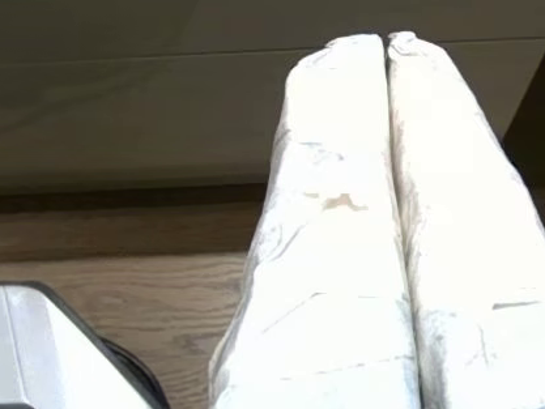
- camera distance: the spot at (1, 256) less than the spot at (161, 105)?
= no
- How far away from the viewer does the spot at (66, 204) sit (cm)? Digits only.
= 93.4
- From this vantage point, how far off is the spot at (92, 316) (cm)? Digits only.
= 89.4
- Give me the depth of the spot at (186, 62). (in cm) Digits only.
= 63.0
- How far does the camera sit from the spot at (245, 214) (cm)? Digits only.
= 92.1
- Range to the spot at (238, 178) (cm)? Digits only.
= 86.3
